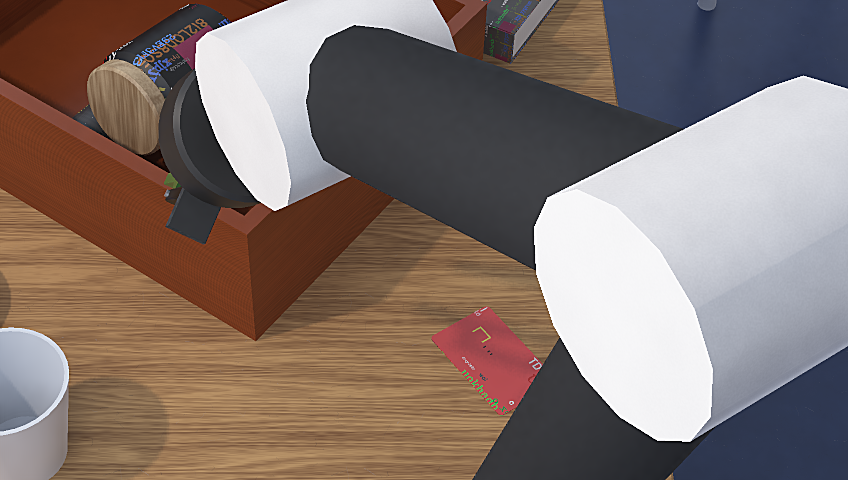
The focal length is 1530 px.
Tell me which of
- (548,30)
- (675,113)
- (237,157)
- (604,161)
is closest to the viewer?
(604,161)

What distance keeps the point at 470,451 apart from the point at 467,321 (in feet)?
0.376

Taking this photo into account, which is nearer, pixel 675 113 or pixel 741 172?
pixel 741 172

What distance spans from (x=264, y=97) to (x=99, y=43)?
0.717 meters

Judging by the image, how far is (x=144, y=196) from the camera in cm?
108.8

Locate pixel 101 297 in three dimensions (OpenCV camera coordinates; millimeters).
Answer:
(-243, 43, 1150)

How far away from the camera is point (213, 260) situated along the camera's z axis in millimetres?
1088

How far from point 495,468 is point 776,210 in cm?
24.7

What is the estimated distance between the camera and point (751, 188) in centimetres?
45.4

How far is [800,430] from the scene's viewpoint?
6.083 feet

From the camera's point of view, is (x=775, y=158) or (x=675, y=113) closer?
(x=775, y=158)

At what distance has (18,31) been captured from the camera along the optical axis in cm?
133.7

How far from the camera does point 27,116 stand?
1116mm

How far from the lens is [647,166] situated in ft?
1.527

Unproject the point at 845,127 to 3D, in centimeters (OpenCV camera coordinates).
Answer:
(13.0, -3.5, 47.2)

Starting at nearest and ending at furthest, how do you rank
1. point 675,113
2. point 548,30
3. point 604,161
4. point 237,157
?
1. point 604,161
2. point 237,157
3. point 548,30
4. point 675,113

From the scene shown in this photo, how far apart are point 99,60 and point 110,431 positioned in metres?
0.383

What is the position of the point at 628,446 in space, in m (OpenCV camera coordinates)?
(0.074, 0.075, 0.555)

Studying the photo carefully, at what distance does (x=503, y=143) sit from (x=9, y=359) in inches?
23.32

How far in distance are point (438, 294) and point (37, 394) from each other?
305mm

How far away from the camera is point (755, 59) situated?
229.0 cm

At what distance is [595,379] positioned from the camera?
505mm

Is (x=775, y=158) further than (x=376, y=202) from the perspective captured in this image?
No
